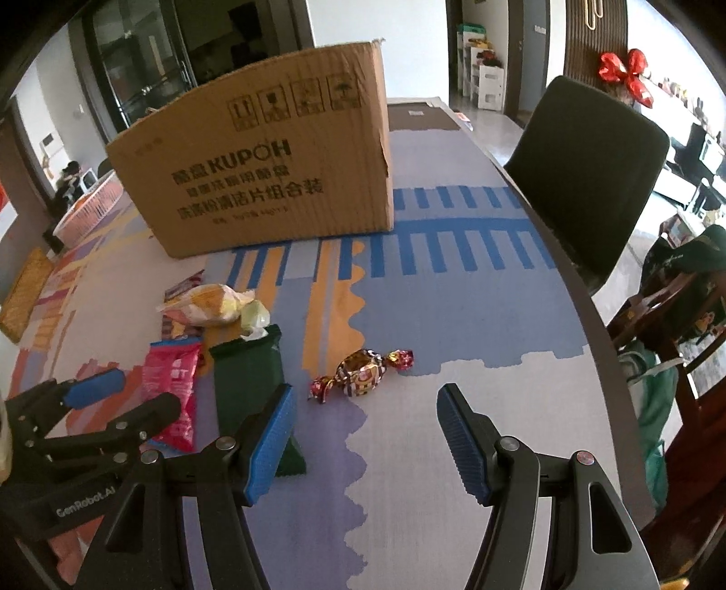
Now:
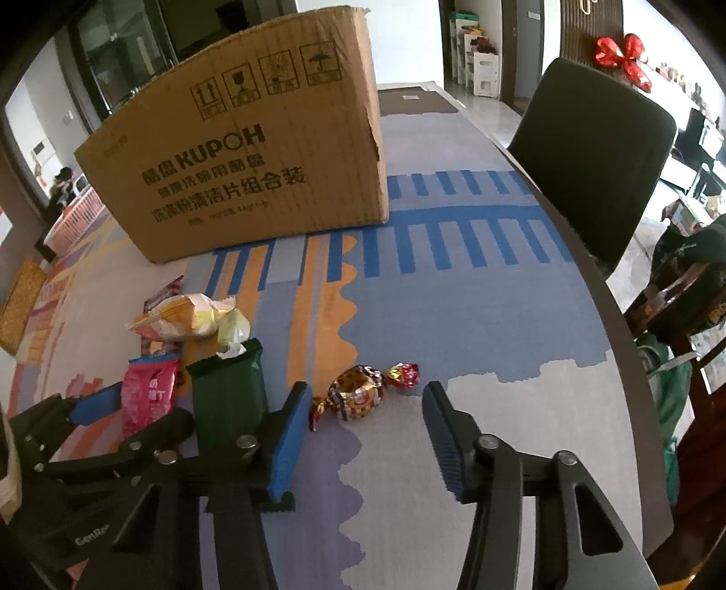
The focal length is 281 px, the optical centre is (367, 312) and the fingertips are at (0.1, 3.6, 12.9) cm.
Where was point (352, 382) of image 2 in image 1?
[357, 362]
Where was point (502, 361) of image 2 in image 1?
[488, 350]
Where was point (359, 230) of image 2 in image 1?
[367, 236]
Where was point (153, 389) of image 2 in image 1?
[176, 368]
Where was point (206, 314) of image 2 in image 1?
[230, 303]
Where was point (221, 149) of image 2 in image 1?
[250, 158]
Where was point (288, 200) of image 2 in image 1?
[307, 207]
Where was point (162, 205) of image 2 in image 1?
[189, 204]
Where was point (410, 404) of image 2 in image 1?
[407, 383]
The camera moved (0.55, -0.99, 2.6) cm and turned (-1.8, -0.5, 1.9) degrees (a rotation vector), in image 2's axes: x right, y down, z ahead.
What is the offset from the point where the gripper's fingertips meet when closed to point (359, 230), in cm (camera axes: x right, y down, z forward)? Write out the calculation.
In image 1: (367, 236)
Lens distortion: small
With the camera's turn undone = (367, 236) rotated by (1.8, 0.5, -1.9) degrees = (367, 226)
Shift in x = 367 - 359 = 8 px, too small to triangulate
Depth by eye ~ 19.6 cm
Right of the camera ~ -0.6 cm
Down from the camera ~ -5.9 cm
Offset = (right, down, depth) - fingertips = (-0.6, -5.9, 19.6) - (0.1, 3.6, 12.9) = (-0.7, -9.5, 6.7) cm
Would the fingertips close on that exact spot? no
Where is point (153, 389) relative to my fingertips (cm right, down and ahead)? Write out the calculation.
In image 1: (176, 368)
Lens distortion: too large to triangulate
Depth by eye ~ 13.1 cm
Right of the camera ~ -13.2 cm
Down from the camera ~ 4.8 cm
Offset = (right, down, depth) - fingertips = (-13.2, 4.8, 13.1) - (0.1, 3.6, 12.9) = (-13.3, 1.2, 0.2) cm
Would the fingertips close on that exact spot? no
